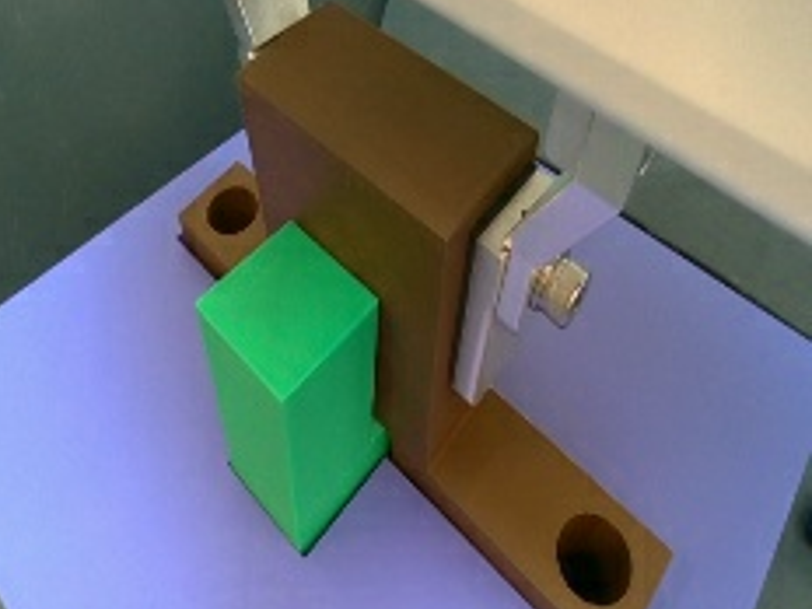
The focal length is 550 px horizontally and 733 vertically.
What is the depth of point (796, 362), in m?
0.188
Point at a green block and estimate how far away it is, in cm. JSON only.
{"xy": [292, 334], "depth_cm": 12.1}
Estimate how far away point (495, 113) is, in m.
0.113
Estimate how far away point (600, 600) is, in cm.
15.9
